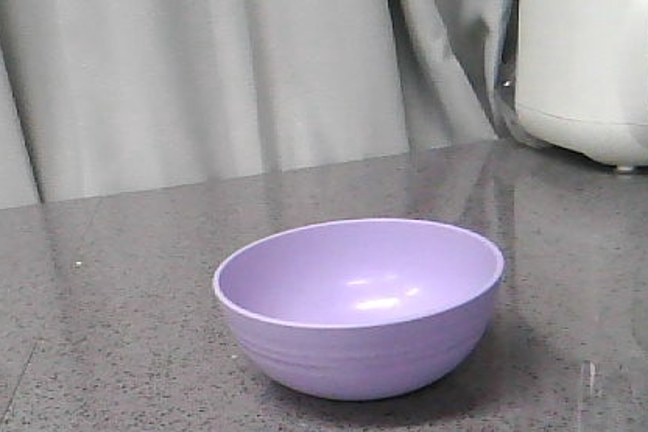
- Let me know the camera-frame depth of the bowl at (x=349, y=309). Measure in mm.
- approximately 413 mm
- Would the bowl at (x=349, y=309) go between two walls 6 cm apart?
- no
